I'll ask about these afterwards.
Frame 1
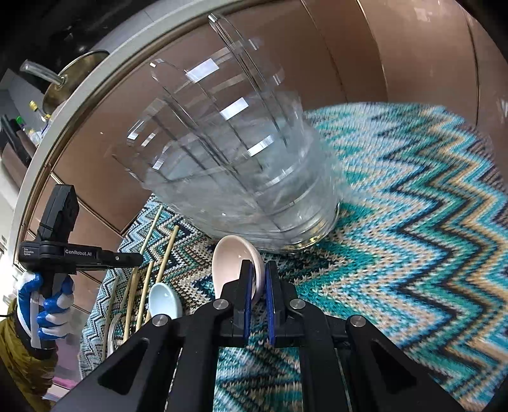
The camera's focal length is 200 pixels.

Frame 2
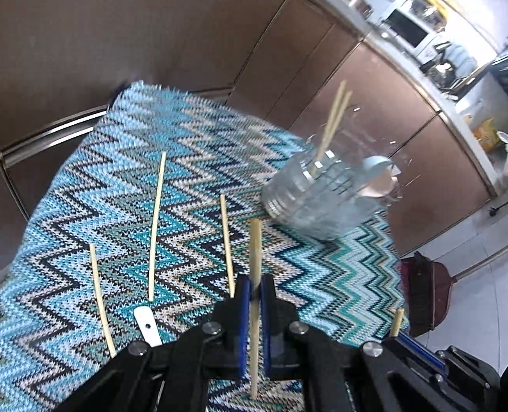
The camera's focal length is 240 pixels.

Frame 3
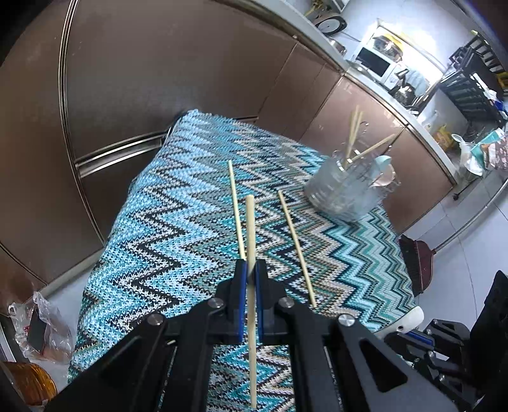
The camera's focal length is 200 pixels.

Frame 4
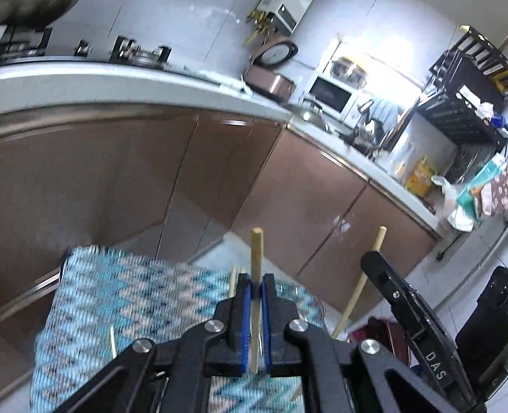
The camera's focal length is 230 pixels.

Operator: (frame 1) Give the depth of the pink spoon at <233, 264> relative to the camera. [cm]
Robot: 14.3 cm
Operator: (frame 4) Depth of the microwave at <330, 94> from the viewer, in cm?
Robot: 133.6 cm
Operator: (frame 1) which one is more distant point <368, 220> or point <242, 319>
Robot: Point <368, 220>
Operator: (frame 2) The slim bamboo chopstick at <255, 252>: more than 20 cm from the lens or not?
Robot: No
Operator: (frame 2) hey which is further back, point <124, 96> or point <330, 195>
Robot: Point <124, 96>
